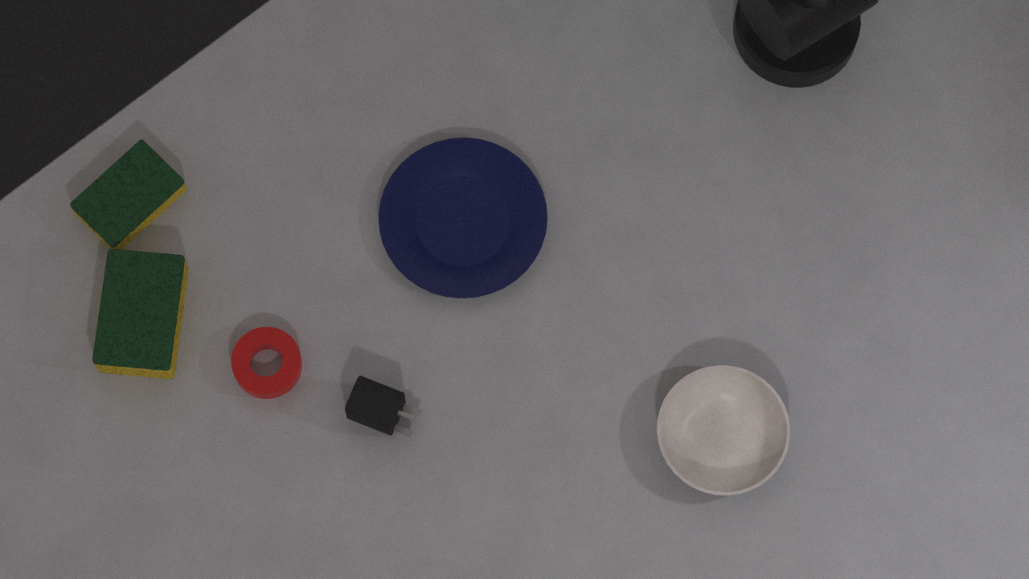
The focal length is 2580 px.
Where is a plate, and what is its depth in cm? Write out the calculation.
Location: (462, 218)
Edge pixels: (379, 217), (547, 217)
Size in the image = 547 - 379 = 168 px
True size: about 16.4 cm
Depth = focal length * true size / size in the image = 2580 * 16.4 / 168 = 251.9 cm
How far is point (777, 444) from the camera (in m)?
2.44
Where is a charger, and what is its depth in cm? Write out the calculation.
Location: (379, 407)
Edge pixels: (350, 395), (414, 421)
Size in the image = sqrt((414 - 350)^2 + (421 - 395)^2) = 69 px
True size: about 6.5 cm
Depth = focal length * true size / size in the image = 2580 * 6.5 / 69 = 243.0 cm
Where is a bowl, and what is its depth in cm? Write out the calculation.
Location: (723, 430)
Edge pixels: (676, 383), (770, 477)
Size in the image = sqrt((770 - 676)^2 + (477 - 383)^2) = 133 px
True size: about 12.5 cm
Depth = focal length * true size / size in the image = 2580 * 12.5 / 133 = 242.5 cm
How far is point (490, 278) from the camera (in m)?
2.50
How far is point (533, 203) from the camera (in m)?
2.52
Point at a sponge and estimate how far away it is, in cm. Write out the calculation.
Location: (129, 196)
Edge pixels: (91, 230), (165, 162)
Size in the image = sqrt((165 - 91)^2 + (230 - 162)^2) = 100 px
True size: about 9.8 cm
Depth = focal length * true size / size in the image = 2580 * 9.8 / 100 = 252.8 cm
